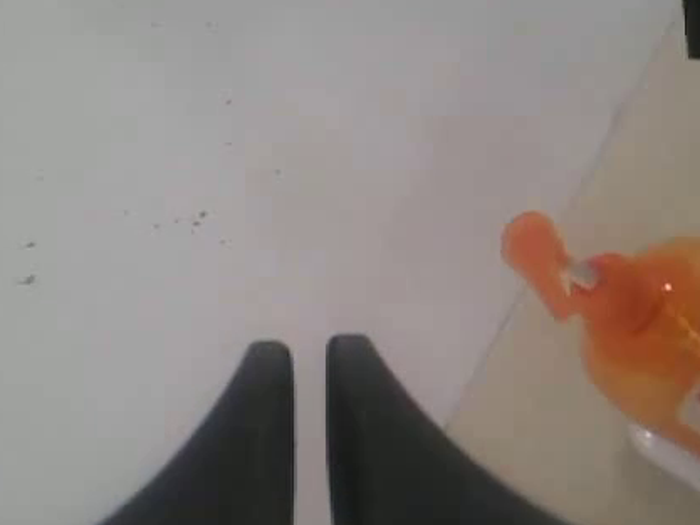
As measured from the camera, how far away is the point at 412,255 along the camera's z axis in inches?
28.96

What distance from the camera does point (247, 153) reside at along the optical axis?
64.2 centimetres

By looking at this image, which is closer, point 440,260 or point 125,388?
point 125,388

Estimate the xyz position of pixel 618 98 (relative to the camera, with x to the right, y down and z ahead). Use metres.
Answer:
(0.252, -0.156, 0.794)

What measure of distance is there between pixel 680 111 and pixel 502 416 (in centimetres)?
31.3

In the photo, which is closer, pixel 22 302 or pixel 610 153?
pixel 22 302

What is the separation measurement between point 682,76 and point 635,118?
53mm

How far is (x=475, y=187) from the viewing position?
29.45 inches

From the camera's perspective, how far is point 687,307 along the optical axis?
0.393 m

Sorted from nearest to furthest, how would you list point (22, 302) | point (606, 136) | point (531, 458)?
point (22, 302) → point (531, 458) → point (606, 136)

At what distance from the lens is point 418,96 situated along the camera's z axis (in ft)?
2.288

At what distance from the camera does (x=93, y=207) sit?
1.969ft

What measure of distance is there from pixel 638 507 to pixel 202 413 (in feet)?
1.087

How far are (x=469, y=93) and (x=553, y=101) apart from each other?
0.092 meters

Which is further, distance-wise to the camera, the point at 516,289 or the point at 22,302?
the point at 516,289

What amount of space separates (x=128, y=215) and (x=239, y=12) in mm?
175

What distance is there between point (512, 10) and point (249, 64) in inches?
9.66

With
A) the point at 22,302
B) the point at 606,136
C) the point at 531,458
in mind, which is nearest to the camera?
the point at 22,302

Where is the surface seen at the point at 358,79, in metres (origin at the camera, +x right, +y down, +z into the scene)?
(0.007, -0.149, 0.669)

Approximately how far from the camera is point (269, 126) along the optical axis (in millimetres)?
645

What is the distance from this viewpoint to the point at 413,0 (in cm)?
67.3

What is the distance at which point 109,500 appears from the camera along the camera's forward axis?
25.98 inches

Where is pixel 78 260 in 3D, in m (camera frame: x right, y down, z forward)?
(-0.202, -0.001, 0.605)
